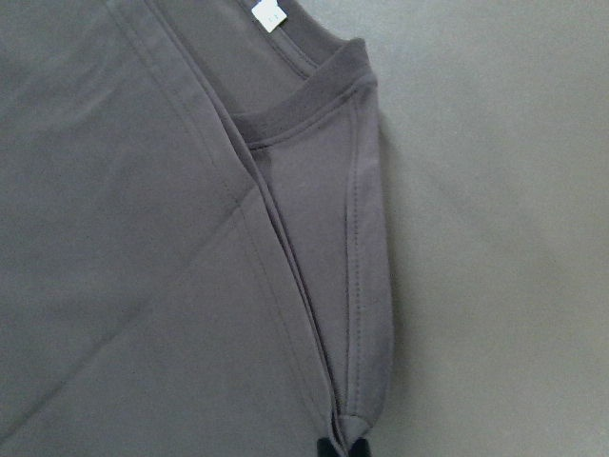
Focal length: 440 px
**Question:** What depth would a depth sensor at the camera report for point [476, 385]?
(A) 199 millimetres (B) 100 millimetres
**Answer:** A

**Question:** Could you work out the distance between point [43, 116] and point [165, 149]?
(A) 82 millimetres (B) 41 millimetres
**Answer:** A

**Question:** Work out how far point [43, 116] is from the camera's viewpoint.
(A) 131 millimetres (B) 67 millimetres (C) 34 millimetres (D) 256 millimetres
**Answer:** D

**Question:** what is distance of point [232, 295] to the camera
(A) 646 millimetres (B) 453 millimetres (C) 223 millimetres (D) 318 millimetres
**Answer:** C

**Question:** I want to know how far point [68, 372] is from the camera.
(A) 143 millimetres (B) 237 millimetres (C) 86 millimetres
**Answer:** B

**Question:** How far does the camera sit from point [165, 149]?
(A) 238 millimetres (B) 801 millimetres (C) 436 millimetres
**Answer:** A

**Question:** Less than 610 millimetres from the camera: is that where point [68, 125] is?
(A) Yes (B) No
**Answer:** A

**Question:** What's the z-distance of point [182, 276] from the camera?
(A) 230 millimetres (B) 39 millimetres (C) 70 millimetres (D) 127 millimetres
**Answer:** A

